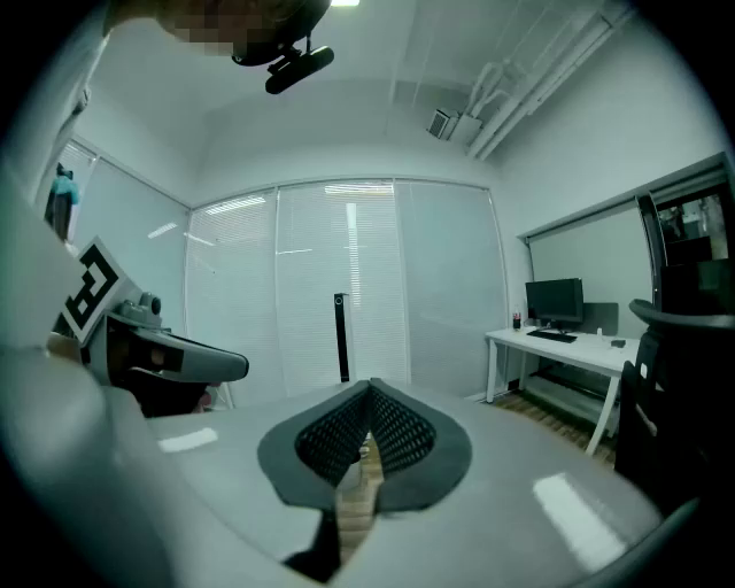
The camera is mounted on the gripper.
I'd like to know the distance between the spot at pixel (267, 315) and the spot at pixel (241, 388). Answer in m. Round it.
approximately 0.8 m
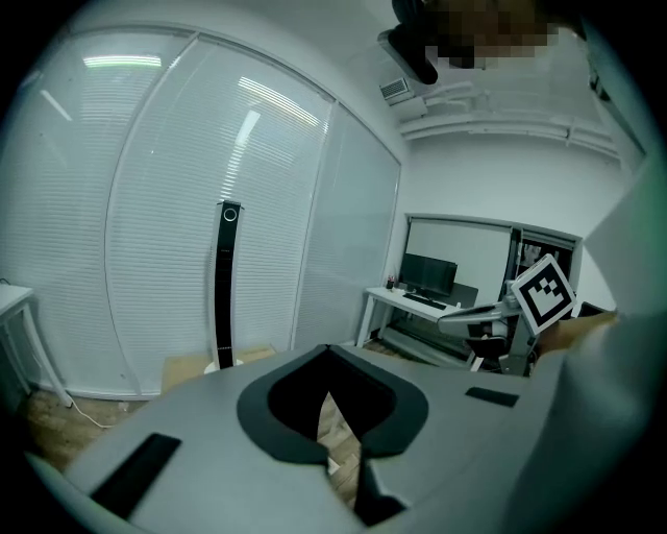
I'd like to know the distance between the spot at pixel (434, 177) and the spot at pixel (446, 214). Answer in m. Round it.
approximately 0.5 m
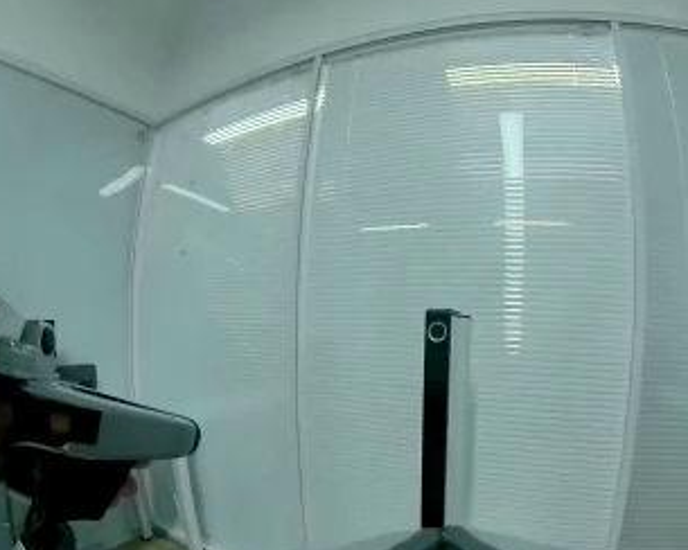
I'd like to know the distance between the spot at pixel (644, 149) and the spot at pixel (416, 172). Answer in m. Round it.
approximately 0.8 m
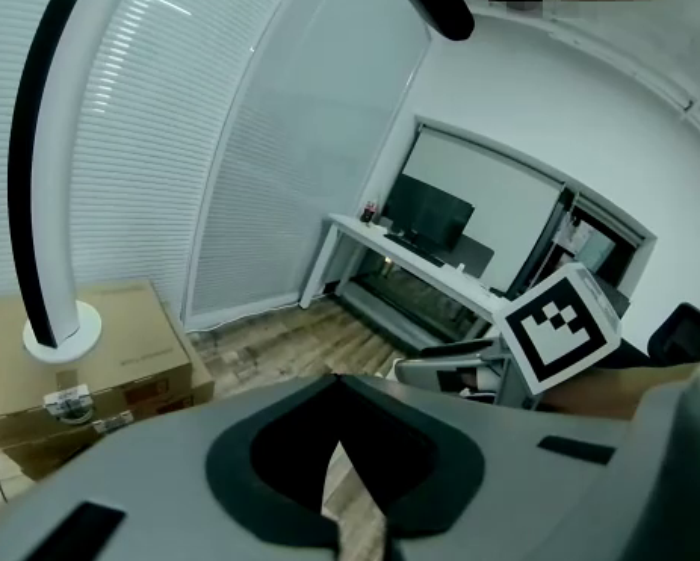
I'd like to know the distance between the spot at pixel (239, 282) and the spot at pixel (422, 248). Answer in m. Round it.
approximately 1.3 m
